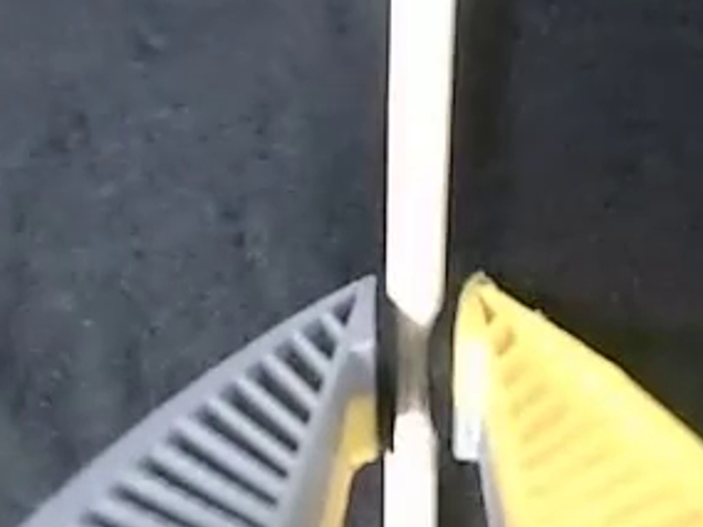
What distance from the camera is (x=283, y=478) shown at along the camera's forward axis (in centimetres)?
10.2

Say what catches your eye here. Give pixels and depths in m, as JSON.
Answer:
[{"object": "single chopstick", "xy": [424, 55], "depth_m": 0.108}, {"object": "black cloth", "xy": [18, 6], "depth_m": 0.110}]

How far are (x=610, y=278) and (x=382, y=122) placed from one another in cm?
2.9

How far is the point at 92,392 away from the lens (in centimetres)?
12.9

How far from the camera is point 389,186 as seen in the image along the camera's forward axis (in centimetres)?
11.5

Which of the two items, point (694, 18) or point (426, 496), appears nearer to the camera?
point (694, 18)

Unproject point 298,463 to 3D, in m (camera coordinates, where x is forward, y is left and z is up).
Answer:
(0.102, 0.004, -0.017)

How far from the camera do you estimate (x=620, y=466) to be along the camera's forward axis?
98 mm

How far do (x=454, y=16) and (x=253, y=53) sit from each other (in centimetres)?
2.0

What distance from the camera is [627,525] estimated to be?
0.303 ft

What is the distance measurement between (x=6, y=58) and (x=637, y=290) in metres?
0.07

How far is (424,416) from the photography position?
4.93 inches

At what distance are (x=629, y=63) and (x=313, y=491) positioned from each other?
0.05 metres

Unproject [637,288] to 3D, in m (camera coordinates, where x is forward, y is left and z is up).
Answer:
(0.115, -0.030, -0.003)

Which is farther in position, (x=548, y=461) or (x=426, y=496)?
(x=426, y=496)

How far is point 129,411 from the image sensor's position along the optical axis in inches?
5.12

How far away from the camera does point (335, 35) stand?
10.7 cm
